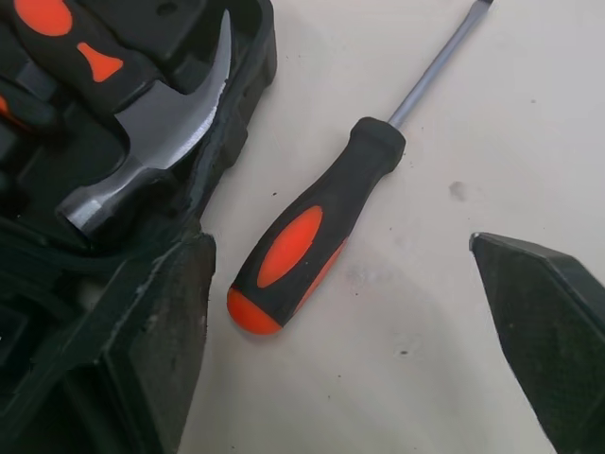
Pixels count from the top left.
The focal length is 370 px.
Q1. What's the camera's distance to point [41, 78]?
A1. around 12.8 cm

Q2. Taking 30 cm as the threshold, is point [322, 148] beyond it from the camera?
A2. no

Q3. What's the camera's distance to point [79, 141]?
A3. around 13.1 cm

